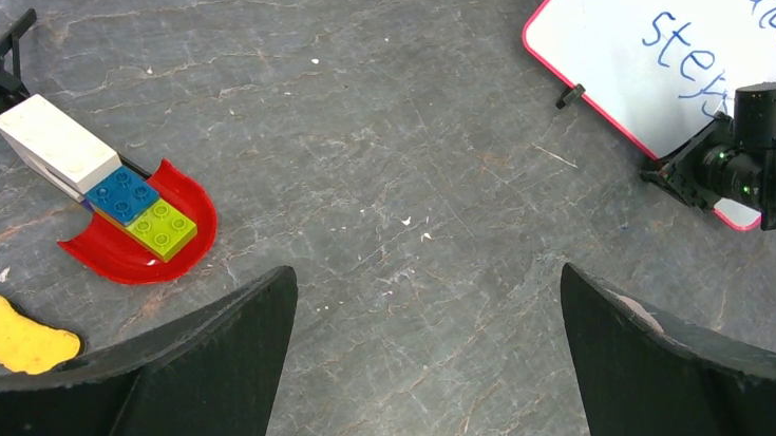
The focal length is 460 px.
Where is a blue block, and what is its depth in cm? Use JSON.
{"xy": [121, 195], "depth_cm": 31.8}
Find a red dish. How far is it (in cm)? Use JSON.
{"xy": [100, 247], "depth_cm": 33.2}
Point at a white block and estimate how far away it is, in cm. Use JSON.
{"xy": [57, 147], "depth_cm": 29.4}
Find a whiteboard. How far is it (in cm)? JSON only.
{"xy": [663, 34], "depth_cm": 59.5}
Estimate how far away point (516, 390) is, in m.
0.439
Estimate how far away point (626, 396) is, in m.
0.098
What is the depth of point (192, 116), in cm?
41.8
